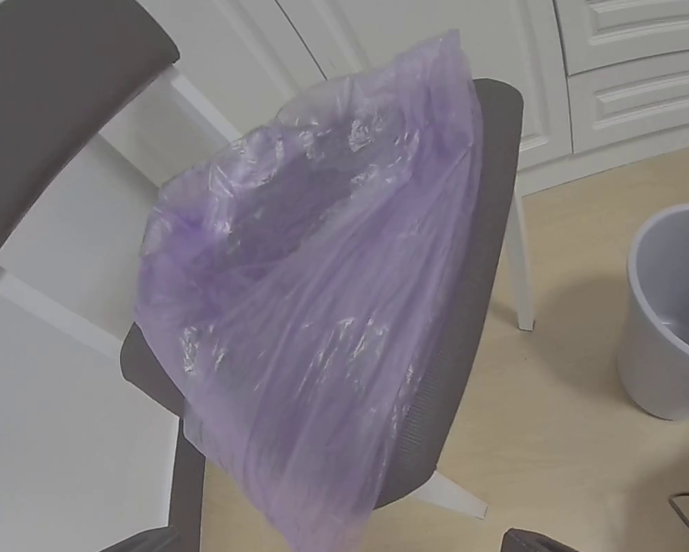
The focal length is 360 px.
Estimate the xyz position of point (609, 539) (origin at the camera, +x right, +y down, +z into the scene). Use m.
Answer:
(0.380, 0.342, 0.341)

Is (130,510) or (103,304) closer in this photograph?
(130,510)

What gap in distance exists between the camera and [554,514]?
400 mm

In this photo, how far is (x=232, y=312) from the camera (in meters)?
0.191

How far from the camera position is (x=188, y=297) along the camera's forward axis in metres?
0.212

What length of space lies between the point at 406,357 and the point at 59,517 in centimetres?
68.0

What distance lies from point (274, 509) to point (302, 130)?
1.011 feet

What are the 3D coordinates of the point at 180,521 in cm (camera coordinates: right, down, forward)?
(-35.9, 51.1, 60.9)

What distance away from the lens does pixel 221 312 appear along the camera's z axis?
0.641 ft

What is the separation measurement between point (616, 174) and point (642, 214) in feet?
0.443

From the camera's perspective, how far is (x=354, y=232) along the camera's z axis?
0.648ft

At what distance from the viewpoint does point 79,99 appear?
0.332 m

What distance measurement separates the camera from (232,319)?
0.184 metres

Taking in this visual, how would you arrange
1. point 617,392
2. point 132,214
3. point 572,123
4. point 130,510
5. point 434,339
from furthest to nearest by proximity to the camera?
1. point 132,214
2. point 572,123
3. point 130,510
4. point 617,392
5. point 434,339

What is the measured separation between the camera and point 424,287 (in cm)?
15.9

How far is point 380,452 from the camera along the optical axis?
0.128 meters

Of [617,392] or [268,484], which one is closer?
[268,484]

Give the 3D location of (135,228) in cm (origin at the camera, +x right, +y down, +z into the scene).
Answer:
(-52.8, -14.1, 85.3)

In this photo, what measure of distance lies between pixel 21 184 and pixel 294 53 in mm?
438

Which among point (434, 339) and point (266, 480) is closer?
point (266, 480)

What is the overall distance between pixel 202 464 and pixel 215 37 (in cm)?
86.6

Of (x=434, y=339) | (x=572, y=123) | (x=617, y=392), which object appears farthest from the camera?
(x=572, y=123)

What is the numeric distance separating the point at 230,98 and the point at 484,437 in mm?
711
